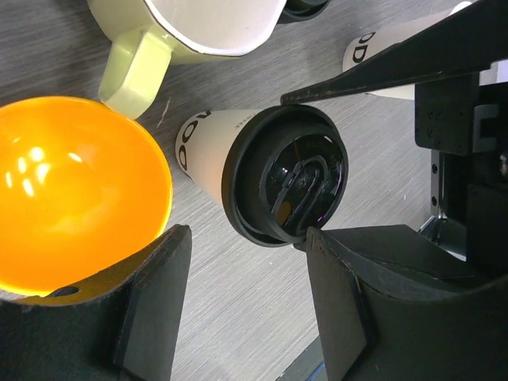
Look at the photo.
Operator: Measure the sideways offset of the orange bowl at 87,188 from the jaws. Measure in mm.
Robot: 107 millimeters left
Operator: Measure the sideways offset of the white paper cup at 236,154 from the jaws. Measure in mm.
Robot: 6 millimeters left
Operator: Forward gap along the gripper's pointing direction between gripper tips and the white paper cup at 236,154? Measure in mm.
Robot: 39 millimeters
Operator: What forward distance along the gripper's pointing direction separates the fingertips from the orange bowl? Measure in mm.
Robot: 52 millimeters
